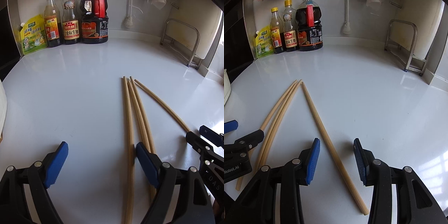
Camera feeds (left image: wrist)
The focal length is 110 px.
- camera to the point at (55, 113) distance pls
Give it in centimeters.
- 14.2 cm
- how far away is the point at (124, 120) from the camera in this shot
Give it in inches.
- 5.7 in
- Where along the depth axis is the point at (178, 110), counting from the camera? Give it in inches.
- 6.6 in
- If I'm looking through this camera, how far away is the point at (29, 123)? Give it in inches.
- 5.0 in
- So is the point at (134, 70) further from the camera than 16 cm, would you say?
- yes
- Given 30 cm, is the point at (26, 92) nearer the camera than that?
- yes
